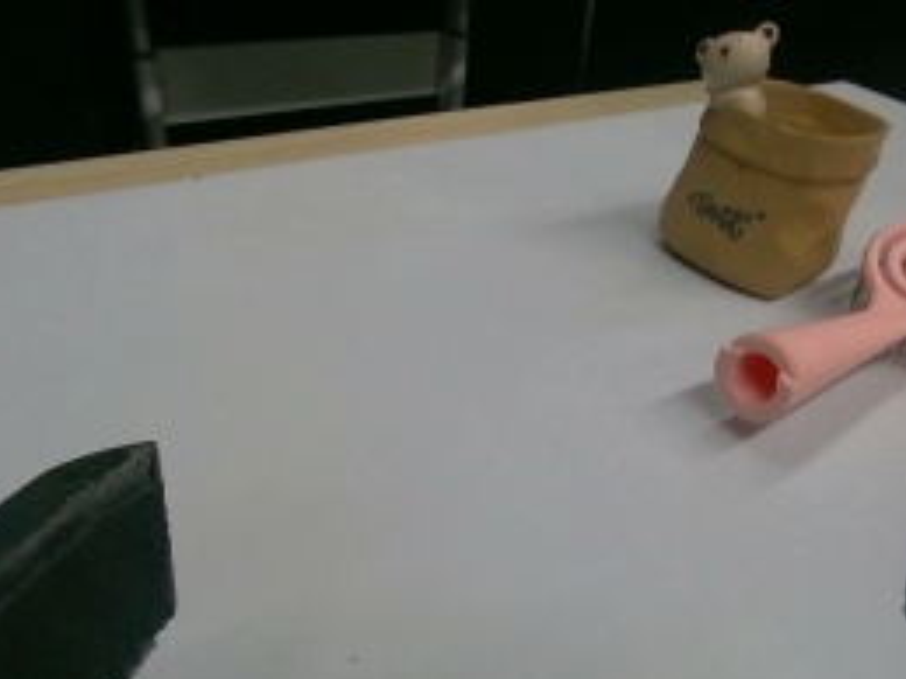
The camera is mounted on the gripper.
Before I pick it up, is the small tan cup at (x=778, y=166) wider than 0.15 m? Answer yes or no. No.
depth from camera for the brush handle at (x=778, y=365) Roughly 0.252 m.
